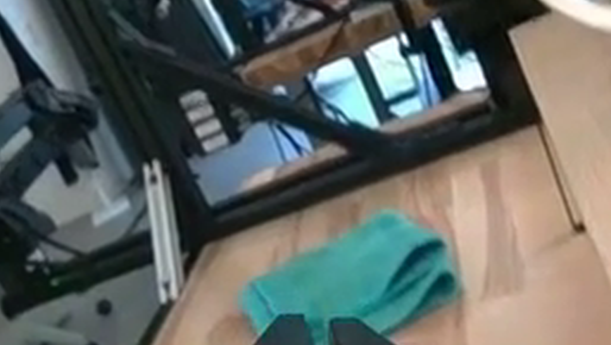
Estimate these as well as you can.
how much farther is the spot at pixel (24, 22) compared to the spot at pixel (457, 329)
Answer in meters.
That's about 3.39 metres.
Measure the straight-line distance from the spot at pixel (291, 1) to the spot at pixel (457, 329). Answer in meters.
roughly 1.61 metres
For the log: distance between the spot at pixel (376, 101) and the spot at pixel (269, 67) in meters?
About 0.25 metres, straight-line.
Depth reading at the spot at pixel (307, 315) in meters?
Its depth is about 0.55 metres.
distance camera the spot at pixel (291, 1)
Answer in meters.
It's about 2.00 metres away.
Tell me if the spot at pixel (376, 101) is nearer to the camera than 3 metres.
Yes
